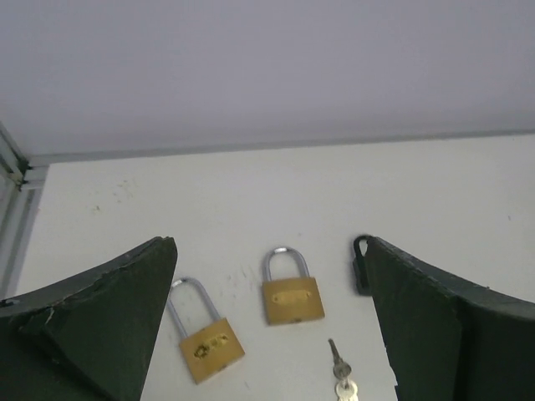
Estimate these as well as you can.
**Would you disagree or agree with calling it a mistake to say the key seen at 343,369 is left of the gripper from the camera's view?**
agree

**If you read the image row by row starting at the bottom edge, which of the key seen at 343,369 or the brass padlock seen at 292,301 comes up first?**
the key

